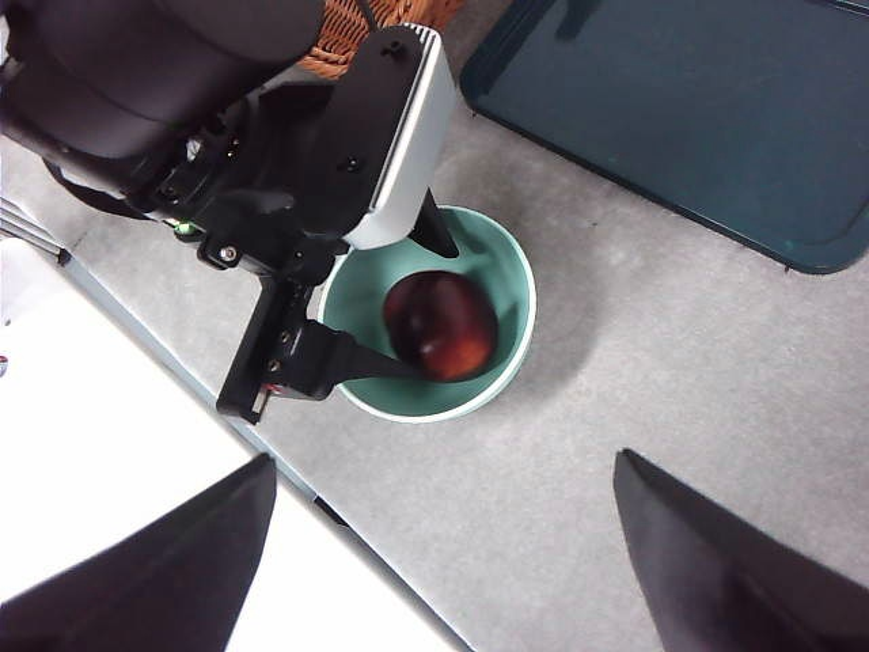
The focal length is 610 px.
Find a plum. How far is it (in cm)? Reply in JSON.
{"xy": [441, 328], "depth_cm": 30.0}
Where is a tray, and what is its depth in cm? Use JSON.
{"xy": [679, 95], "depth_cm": 36.8}
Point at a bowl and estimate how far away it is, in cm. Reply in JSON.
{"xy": [503, 272], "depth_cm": 33.9}
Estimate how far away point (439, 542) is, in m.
0.334
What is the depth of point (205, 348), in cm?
42.2
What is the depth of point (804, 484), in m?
0.291
